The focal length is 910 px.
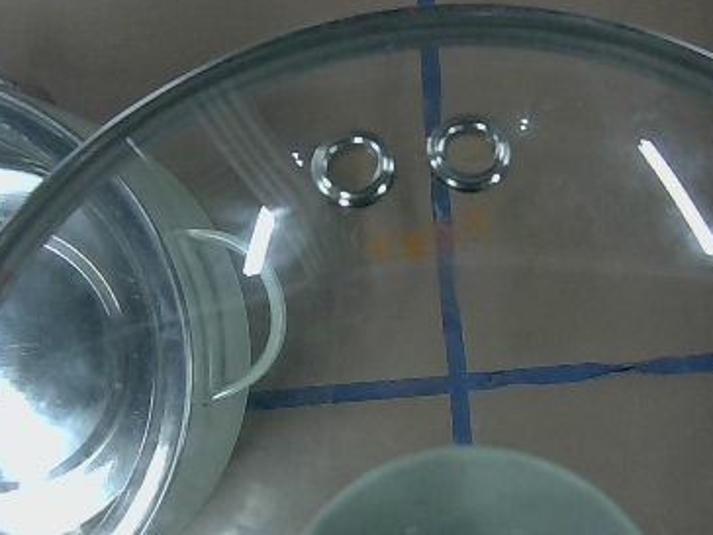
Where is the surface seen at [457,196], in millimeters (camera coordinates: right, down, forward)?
(49, -34, 446)

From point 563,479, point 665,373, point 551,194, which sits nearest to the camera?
point 563,479

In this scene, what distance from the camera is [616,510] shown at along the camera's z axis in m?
0.151

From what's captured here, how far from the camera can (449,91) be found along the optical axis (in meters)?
0.416

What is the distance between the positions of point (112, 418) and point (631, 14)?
334 mm

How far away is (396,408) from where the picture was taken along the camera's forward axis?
0.487m

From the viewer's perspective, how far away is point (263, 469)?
0.488 m

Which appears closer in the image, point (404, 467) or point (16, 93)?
point (404, 467)

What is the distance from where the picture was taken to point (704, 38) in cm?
48.4

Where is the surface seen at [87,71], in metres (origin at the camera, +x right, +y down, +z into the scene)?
(-0.144, -0.104, 0.502)

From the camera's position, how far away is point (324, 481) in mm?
486

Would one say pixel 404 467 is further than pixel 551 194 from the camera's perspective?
No

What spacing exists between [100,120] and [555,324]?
266mm

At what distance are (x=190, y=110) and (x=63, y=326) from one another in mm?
199

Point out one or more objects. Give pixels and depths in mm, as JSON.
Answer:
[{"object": "lid", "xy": [653, 338], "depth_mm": 480}]

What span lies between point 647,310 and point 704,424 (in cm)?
6.8

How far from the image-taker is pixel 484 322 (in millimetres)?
486

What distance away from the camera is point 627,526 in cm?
15.0
